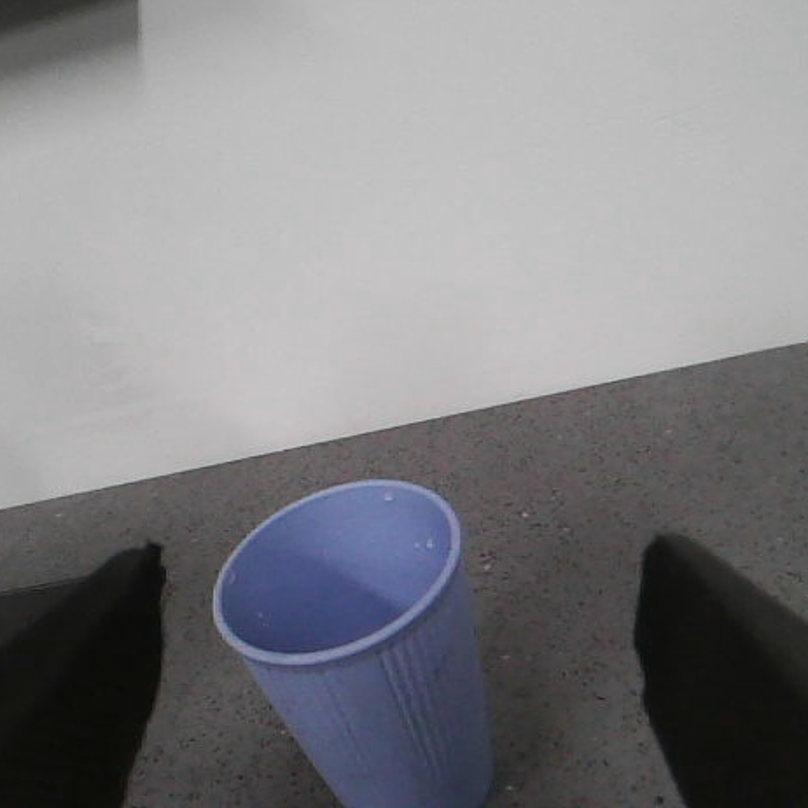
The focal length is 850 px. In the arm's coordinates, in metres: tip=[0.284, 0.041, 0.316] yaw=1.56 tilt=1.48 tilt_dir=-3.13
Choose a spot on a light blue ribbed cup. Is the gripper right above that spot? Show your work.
Light blue ribbed cup: at (364, 667)
Spot straight below the gripper: below the image
Gap right in the image ≈ -0.042 m
Gap up in the image ≈ 0.095 m
Image right, in the arm's axes = (cos(yaw), sin(yaw)) = (cos(1.56), sin(1.56)) = (0.011, 1.000)
Image up, in the arm's axes = (-sin(yaw), cos(yaw)) = (-1.000, 0.011)
Move = gap right · image right + gap up · image up = -0.042 · (0.011, 1.000) + 0.095 · (-1.000, 0.011) = (-0.095, -0.041) m
New position = tip + move = (0.284, 0.041) + (-0.095, -0.041) = (0.189, 0.000) m
Distance to move = √((-0.095)² + (-0.041)²) = 0.103 m
Lined up (within 0.02 m)? 0.103 ≥ 0.02, so no
